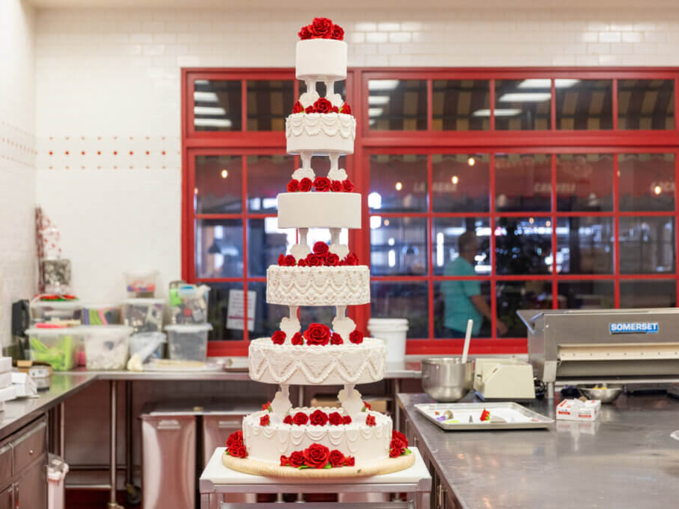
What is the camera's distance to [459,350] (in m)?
5.85

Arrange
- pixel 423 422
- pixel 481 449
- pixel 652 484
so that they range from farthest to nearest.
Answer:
pixel 423 422 → pixel 481 449 → pixel 652 484

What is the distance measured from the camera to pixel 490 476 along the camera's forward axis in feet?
8.63

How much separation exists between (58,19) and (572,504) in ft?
15.8

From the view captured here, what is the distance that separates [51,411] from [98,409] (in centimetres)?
32

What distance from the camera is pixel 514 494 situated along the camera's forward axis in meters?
2.42

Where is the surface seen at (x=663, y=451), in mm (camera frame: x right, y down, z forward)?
(1137, 693, 2992)

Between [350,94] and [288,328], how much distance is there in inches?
116

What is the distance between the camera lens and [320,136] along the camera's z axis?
3203 millimetres

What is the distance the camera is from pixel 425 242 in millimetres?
5897

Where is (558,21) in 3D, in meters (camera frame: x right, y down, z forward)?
(1.49, -1.58, 5.80)

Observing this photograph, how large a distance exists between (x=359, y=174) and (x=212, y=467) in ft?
10.3

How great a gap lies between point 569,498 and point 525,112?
3.90 meters

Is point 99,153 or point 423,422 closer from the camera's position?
point 423,422

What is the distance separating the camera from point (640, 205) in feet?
19.4

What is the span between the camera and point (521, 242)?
5.92 metres

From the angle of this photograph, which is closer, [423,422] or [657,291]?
[423,422]

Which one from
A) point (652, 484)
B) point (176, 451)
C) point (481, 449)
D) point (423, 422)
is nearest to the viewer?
point (652, 484)

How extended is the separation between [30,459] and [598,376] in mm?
2710

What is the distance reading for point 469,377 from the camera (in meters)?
3.97

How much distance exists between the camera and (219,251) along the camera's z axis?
230 inches

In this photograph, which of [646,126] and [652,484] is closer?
[652,484]

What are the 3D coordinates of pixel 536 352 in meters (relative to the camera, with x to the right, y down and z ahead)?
(0.95, 0.47, 4.12)
